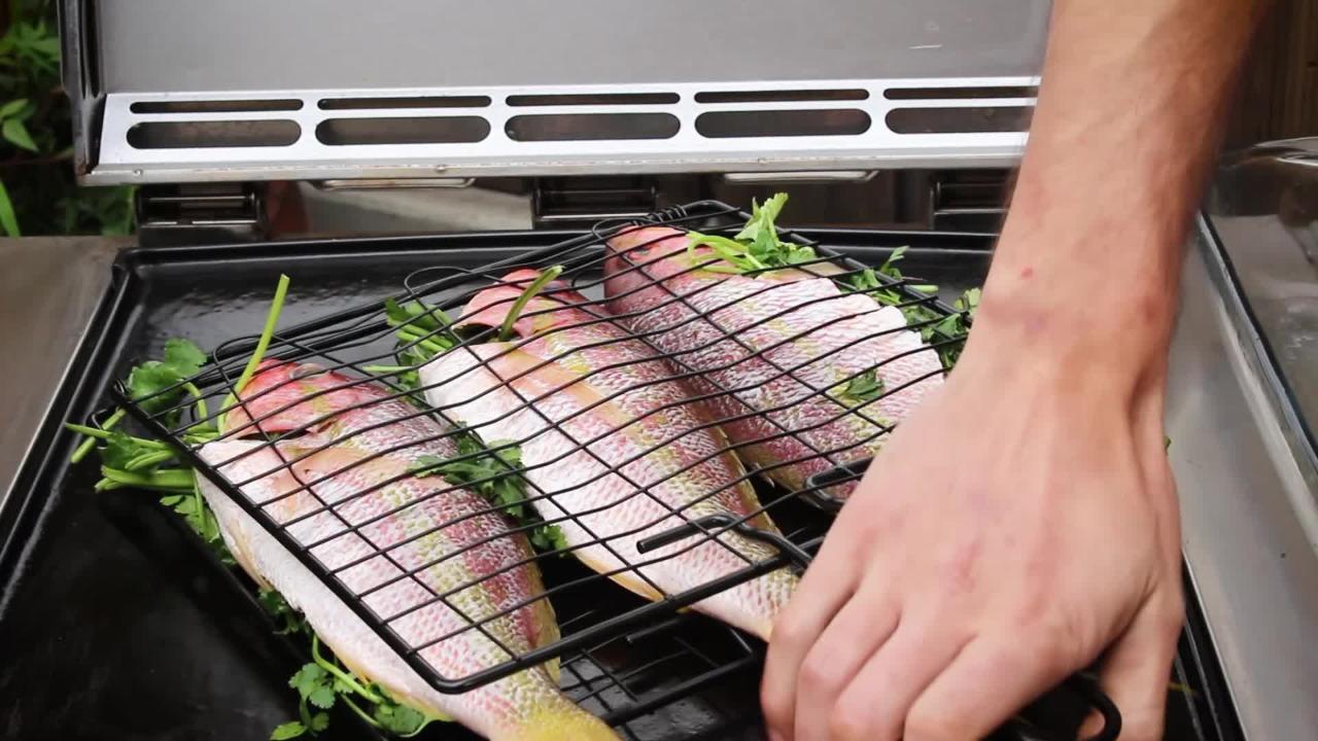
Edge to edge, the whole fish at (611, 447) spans 6 cm.
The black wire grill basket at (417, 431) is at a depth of 64 cm.
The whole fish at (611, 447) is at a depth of 63 cm.
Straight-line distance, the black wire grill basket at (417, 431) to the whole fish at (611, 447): 7 cm.
